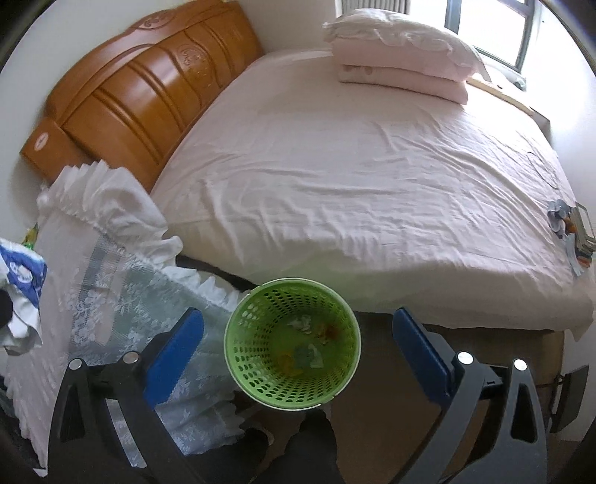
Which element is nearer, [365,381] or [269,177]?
[269,177]

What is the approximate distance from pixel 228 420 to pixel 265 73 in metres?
1.522

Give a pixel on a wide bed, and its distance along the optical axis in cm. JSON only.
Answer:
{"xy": [372, 178], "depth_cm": 57.7}

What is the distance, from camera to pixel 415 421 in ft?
2.152

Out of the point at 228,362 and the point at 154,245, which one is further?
the point at 228,362

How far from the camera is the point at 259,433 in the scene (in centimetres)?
68.0

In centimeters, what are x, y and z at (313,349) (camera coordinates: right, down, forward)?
(4.6, 29.3, 59.9)

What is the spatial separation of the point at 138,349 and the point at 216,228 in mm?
368

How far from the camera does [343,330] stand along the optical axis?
1.697 ft

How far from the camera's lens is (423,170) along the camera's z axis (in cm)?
57.2

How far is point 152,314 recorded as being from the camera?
12.36 inches

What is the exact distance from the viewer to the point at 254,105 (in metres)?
0.823

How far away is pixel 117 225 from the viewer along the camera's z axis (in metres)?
0.240

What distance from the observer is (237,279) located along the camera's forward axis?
629 millimetres

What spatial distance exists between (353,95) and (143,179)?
34.39 inches

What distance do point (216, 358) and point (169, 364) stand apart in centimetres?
46.2

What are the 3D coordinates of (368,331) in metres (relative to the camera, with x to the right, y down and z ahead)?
(0.290, 0.350, 0.852)

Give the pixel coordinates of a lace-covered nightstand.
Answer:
(123, 298)

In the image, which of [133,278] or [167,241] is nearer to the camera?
[133,278]
